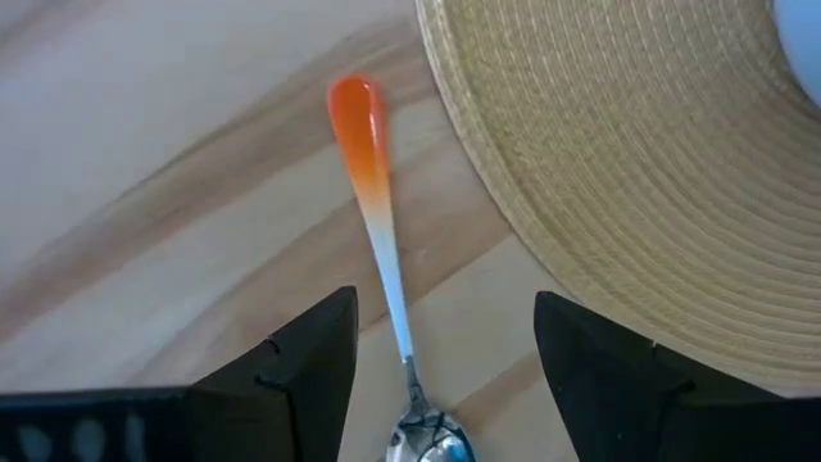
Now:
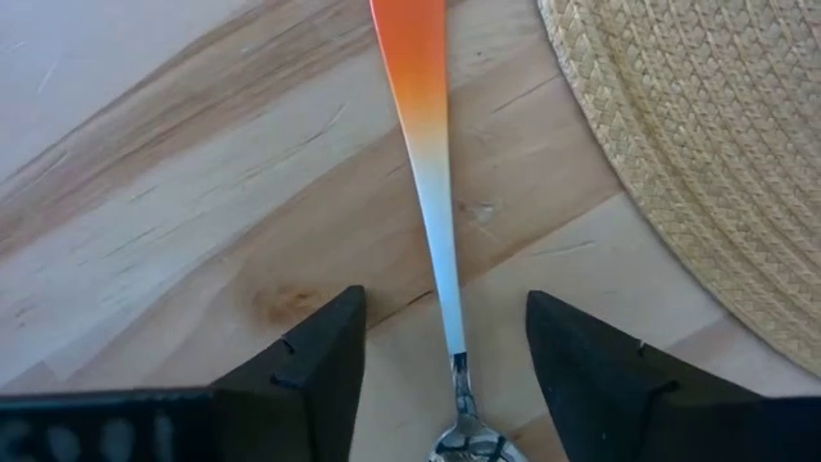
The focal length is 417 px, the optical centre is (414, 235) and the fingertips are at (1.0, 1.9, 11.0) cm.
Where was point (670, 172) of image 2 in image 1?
[542, 219]
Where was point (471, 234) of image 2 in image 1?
[412, 268]
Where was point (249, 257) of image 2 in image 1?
[243, 303]
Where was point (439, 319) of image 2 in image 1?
[392, 332]
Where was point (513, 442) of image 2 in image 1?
[451, 415]
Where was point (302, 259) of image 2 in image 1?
[286, 300]
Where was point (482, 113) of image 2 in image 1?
[414, 185]
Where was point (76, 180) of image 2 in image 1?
[100, 250]
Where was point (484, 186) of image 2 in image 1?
[419, 235]
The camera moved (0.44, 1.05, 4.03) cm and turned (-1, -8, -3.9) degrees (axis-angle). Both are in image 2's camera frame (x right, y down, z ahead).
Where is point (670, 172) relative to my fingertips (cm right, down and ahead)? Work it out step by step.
In image 1: (542, 219)
Lens distortion: small
Without the rotation = (542, 219) rotated by (1, 8, 3.9) degrees = (610, 222)
Shift in x = 610 - 670 = -60 px
Pixels from centre = 610 - 414 = 196 px
Depth = (focal length · move right - pixels from centre · move ahead) / shift = (417 · 0.44 - 196 · 4.03) / (-60) = (183.48 - 789.88) / (-60) = -606.4 / (-60) = 10.1 cm
Right of the camera = (x - centre x) · depth / focal length = (670 - 414) · 10.1 / 417 = 6.2 cm
Down from the camera = (y - centre y) · depth / focal length = (172 - 235) · 10.1 / 417 = -1.5 cm
From the fingertips = (right, down, depth) - fingertips = (6.2, -1.5, 10.1) - (1.0, 1.9, 11.0) = (5.2, -3.4, -0.9) cm
Between the fingers? no
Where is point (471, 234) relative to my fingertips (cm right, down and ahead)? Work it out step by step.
In image 1: (412, 268)
Lens distortion: small
Without the rotation = (412, 268) rotated by (1, 8, 3.9) degrees = (468, 263)
Shift in y = 263 - 234 = 29 px
Pixels from centre = 263 - 235 = 28 px
Depth = (focal length · move down - pixels from centre · move ahead) / shift = (417 · 1.05 - 28 · 4.03) / 29 = (437.85 - 112.84) / 29 = 325.01 / 29 = 11.2 cm
Right of the camera = (x - centre x) · depth / focal length = (471 - 414) · 11.2 / 417 = 1.5 cm
Down from the camera = (y - centre y) · depth / focal length = (234 - 235) · 11.2 / 417 = 0.0 cm
From the fingertips = (right, down, depth) - fingertips = (1.5, 0.0, 11.2) - (1.0, 1.9, 11.0) = (0.5, -1.9, 0.2) cm
Between the fingers? maybe
